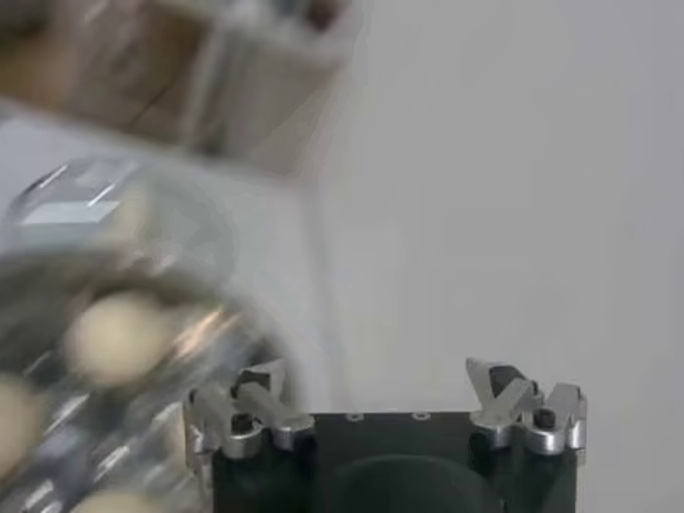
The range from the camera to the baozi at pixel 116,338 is 38.9 cm.
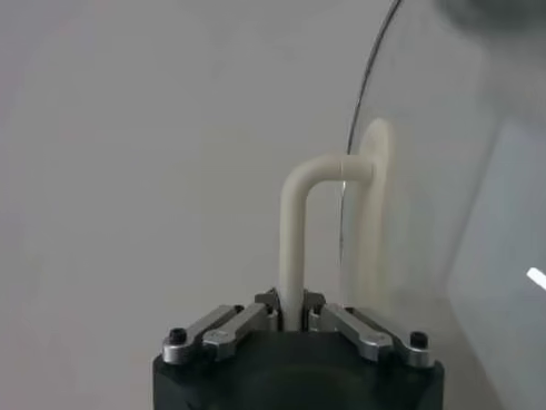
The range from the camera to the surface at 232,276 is 61.1 cm.
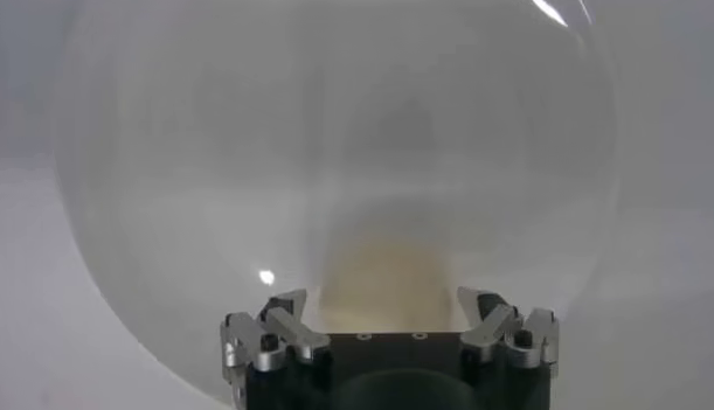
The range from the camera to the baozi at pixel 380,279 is 23.9 cm.
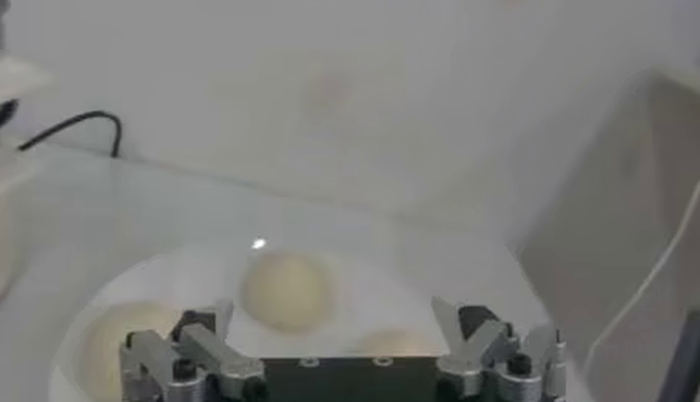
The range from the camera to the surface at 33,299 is 39.2 cm.
